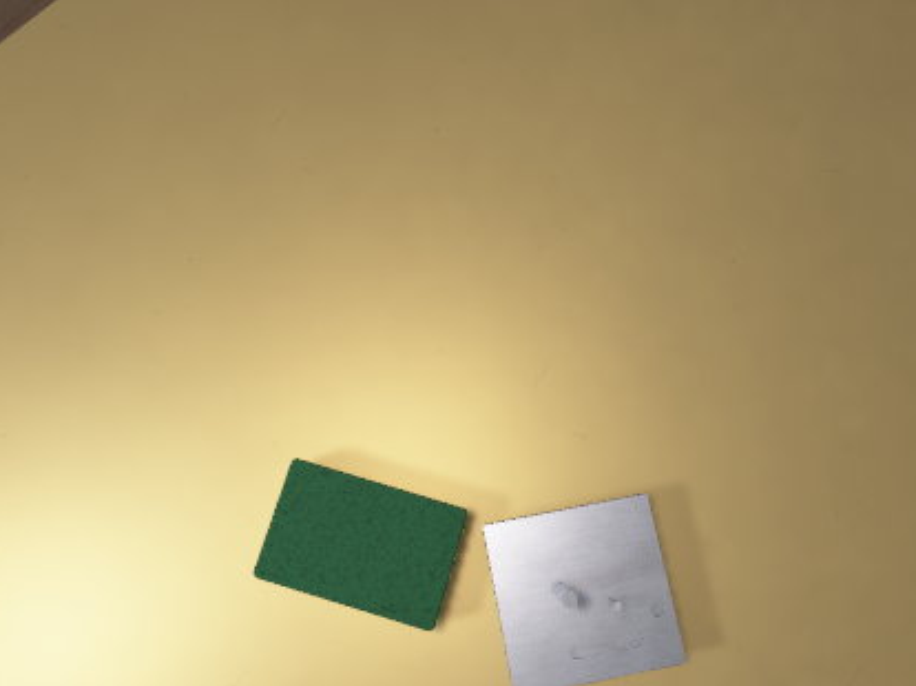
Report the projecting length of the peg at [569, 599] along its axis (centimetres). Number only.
6
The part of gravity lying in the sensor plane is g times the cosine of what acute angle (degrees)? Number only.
77
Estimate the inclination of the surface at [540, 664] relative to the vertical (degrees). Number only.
90
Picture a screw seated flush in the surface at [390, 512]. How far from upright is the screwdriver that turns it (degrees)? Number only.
0
